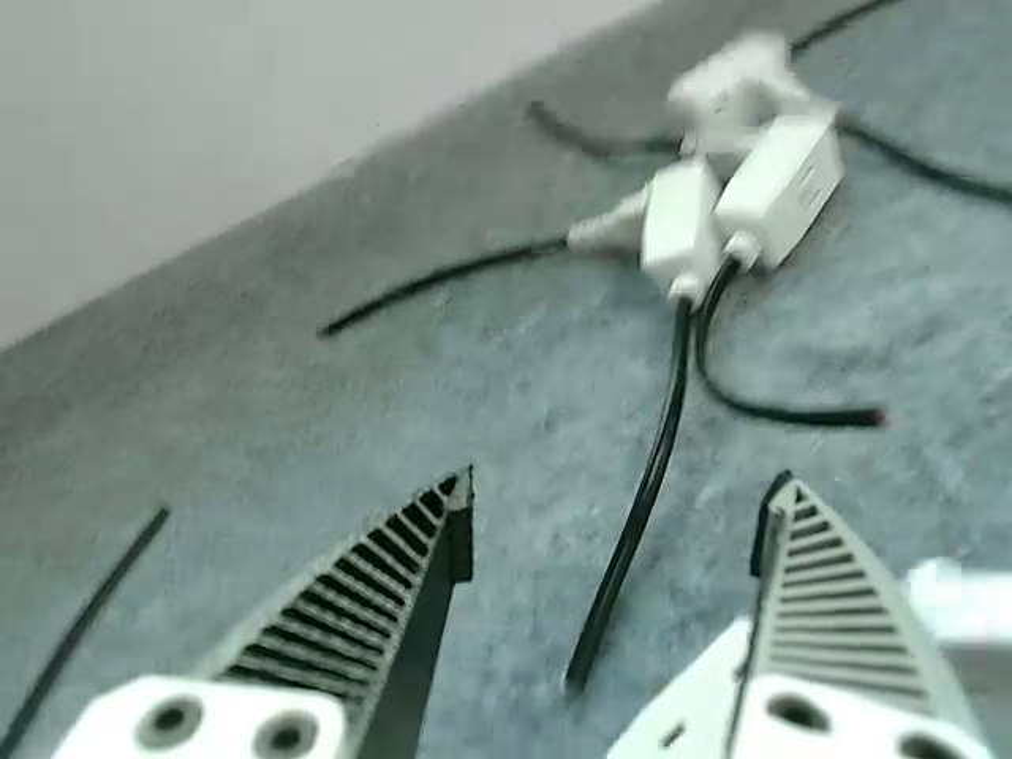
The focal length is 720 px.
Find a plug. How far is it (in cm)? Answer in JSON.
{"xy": [781, 185], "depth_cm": 24.7}
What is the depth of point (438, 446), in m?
0.266
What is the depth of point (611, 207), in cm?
32.6
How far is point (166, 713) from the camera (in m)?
0.077
